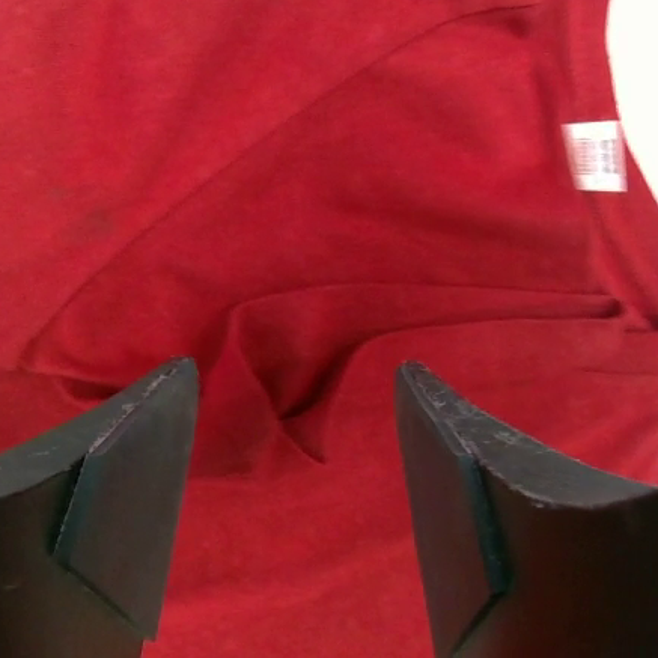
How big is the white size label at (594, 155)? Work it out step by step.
Actual span: about 2.6 cm
Edges: (592, 122), (598, 190)
Span in pixels = sqrt((598 - 592)^2 + (190 - 122)^2) = 68 px
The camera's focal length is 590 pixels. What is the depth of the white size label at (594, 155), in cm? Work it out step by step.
Distance = focal length * actual span / span in pixels = 590 * 2.6 / 68 = 22.6 cm
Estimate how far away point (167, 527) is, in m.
0.125
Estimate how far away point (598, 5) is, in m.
0.220
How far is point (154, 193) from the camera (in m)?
0.193
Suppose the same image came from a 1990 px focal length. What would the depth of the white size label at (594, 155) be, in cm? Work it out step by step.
Distance = focal length * actual span / span in pixels = 1990 * 2.6 / 68 = 76.1 cm
